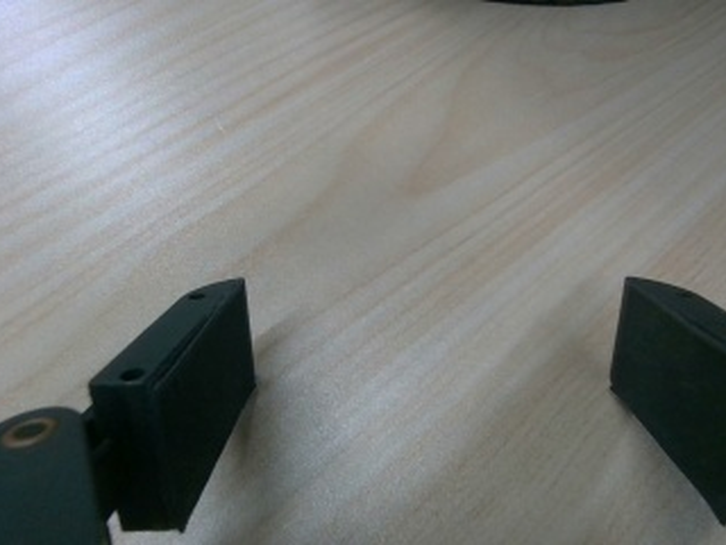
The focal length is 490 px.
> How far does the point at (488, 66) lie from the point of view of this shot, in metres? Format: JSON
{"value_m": 0.155}
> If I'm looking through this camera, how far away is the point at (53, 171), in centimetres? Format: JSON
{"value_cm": 14.2}
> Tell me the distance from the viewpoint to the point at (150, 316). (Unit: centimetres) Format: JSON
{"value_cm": 11.8}
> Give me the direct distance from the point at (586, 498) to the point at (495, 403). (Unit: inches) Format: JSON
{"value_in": 1.0}
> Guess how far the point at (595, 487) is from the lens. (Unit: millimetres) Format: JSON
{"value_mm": 94}
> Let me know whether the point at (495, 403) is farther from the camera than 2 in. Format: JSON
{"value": true}
